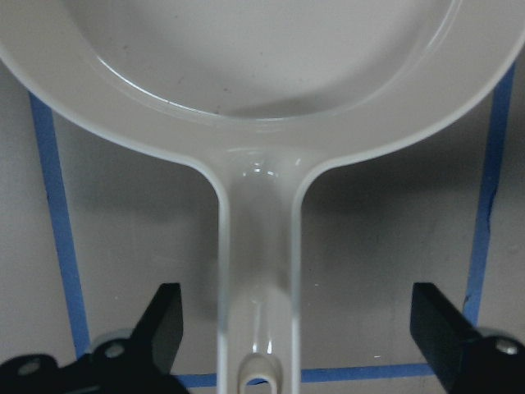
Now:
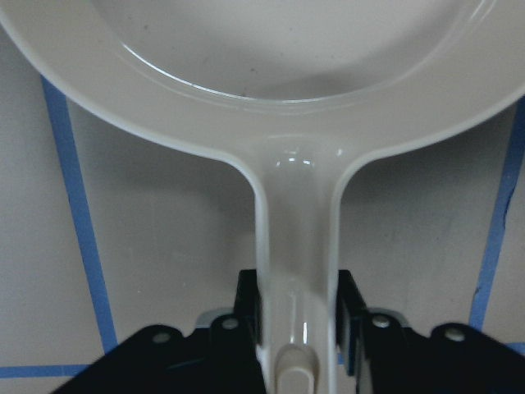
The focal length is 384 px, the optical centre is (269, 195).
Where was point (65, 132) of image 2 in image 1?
[46, 132]
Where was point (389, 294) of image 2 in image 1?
[375, 302]
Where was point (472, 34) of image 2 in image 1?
[442, 35]
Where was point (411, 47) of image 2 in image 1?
[385, 50]
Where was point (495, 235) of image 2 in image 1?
[481, 240]
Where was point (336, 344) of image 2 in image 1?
moved
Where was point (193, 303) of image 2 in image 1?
hidden
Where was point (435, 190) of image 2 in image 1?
[416, 191]
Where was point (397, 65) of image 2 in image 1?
[372, 67]
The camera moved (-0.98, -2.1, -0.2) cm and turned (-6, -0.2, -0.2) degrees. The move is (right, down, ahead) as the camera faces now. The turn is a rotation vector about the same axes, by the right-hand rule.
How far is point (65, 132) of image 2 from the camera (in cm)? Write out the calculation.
Same point in image 1: (46, 132)
Lens distortion: small
With the camera's turn undone = (46, 132) rotated by (6, 0.2, 0.2) degrees = (43, 89)
Parallax in y = 89 - 132 = -43 px
Pixels from centre = 89 - 195 = -106 px
Depth = (focal length * move down - pixels from centre * move ahead) / parallax = (384 * (-2.1) - (-106) * (-0.2)) / (-43) = (-806.4 - 21.2) / (-43) = -827.6 / (-43) = 19.2 cm
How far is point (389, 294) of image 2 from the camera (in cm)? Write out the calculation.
Same point in image 1: (375, 302)
Lens distortion: small
With the camera's turn undone = (375, 302) rotated by (6, 0.2, 0.2) degrees = (374, 260)
Parallax in y = 260 - 294 = -34 px
Pixels from centre = 260 - 195 = 65 px
Depth = (focal length * move down - pixels from centre * move ahead) / parallax = (384 * (-2.1) - 65 * (-0.2)) / (-34) = (-806.4 - (-13)) / (-34) = -793.4 / (-34) = 23.3 cm
